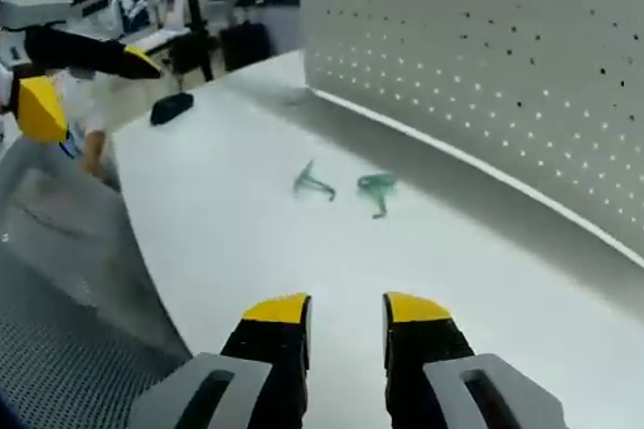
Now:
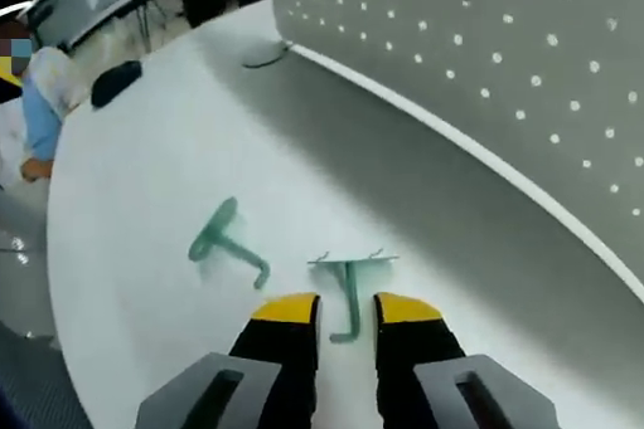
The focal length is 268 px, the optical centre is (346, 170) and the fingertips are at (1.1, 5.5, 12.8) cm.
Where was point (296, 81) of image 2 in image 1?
[327, 114]
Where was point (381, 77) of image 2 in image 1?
[392, 114]
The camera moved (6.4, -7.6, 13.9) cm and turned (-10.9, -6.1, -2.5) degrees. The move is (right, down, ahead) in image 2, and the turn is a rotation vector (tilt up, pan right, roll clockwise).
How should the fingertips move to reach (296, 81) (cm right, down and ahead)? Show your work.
In image 1: (327, 114)
Lens distortion: small
Corrected for the turn = (327, 114) rotated by (10.9, 6.1, 2.5) degrees = (359, 58)
Disparity in x = 359 - 296 = 63 px
Pixels from centre = 359 - 346 = 13 px
Depth = (focal length * move right - pixels from centre * move ahead) / disparity = (268 * 6.4 - 13 * 13.9) / 63 = (1715.2 - 180.7) / 63 = 1534.5 / 63 = 24.4 cm
Right of the camera ≈ -4.8 cm
Down from the camera ≈ -8.6 cm
From the fingertips = (right, down, depth) - fingertips = (-4.8, -8.6, 24.4) - (1.1, 5.5, 12.8) = (-5.9, -14.1, 11.6) cm
Would closing now pinch that exact spot? no
